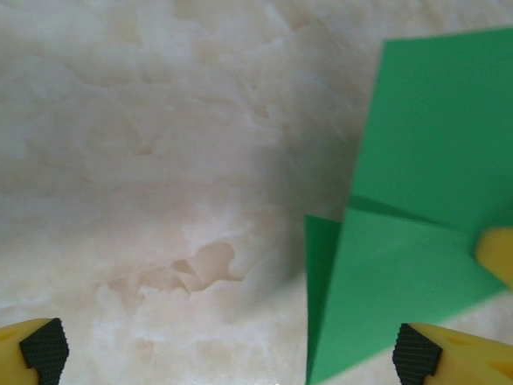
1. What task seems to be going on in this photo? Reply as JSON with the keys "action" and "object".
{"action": "folding or handling", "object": "green sheet"}
2. how much left or right till im lined up with the spot at pixel (417, 175)
[m]
0.091 metres right
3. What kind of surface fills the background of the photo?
A cream, marble-patterned surface
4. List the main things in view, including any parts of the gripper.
Folded green sheet, yellow gripper fingers with dark pads
